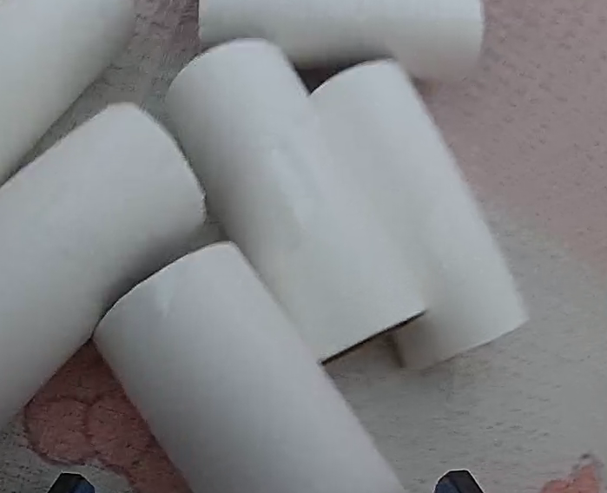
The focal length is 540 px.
Operator: Of the surface at 263,273 and the surface at 458,390, which lies nearer to the camera?
Robot: the surface at 263,273
Operator: What depth would a depth sensor at the camera report for the surface at 37,175? A rough figure will do.
Robot: about 11 cm
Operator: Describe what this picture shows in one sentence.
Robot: Several plain white cylinders lie in a loose pile on a pale surface with pinkish patches, with the dark tips of a gripper just visible at the bottom edge.
Operator: Tell me the distance from the viewpoint to the slanted tube at 267,443. A rough figure will do.
Robot: about 11 cm
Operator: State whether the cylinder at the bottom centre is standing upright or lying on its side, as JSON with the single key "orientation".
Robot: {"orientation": "lying on its side"}
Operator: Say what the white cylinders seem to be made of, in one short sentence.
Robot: They look like smooth white plastic.
